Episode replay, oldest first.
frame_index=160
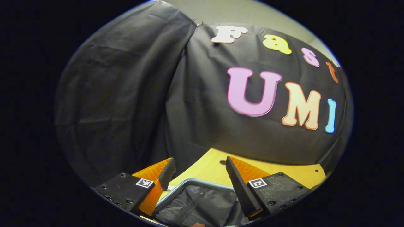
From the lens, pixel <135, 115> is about 52.0 cm away.
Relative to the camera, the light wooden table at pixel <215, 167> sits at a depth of 44.5 cm.
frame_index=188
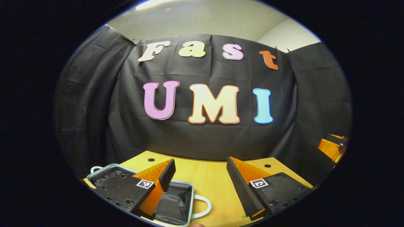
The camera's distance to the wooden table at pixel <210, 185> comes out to 35.4 cm.
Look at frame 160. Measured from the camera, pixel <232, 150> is 61.3 cm away.
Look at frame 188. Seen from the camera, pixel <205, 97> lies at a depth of 62.6 cm.
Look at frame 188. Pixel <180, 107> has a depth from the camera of 63.7 cm.
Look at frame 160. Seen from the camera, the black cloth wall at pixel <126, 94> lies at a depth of 43.0 cm.
